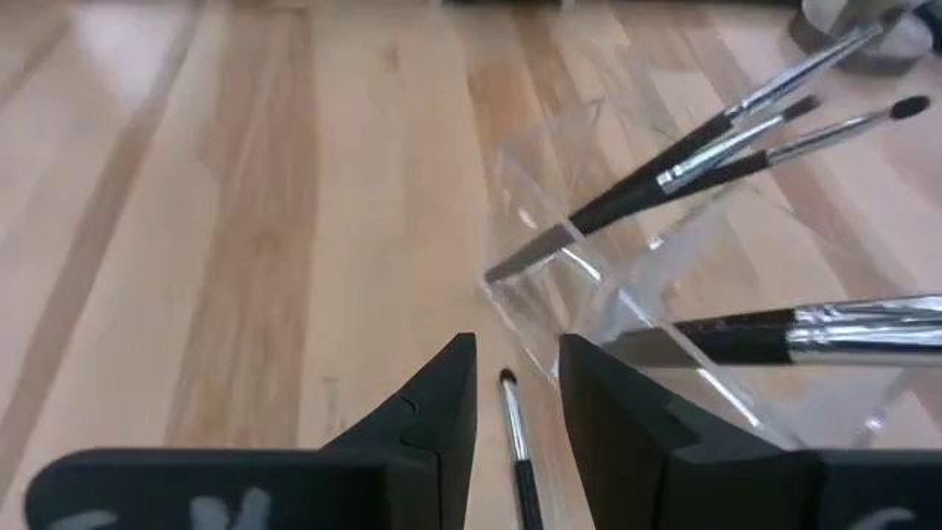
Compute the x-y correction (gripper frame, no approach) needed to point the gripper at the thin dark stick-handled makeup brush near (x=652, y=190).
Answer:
0.053m right, then 0.022m up
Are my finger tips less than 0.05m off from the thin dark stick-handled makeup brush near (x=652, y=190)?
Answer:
no
